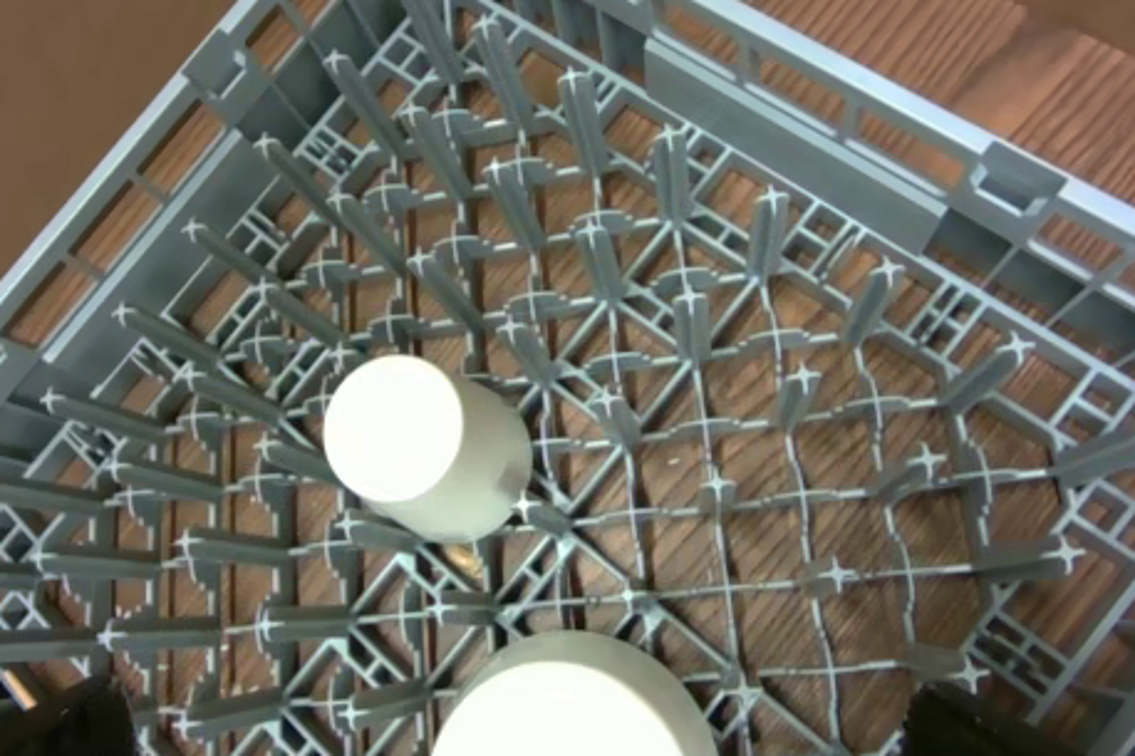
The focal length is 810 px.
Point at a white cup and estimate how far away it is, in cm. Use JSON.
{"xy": [427, 439], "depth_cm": 30.3}
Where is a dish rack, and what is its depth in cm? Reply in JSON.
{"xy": [910, 395], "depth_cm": 36.9}
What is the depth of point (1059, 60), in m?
0.40
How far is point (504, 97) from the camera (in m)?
0.41
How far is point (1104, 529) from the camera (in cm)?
33.6
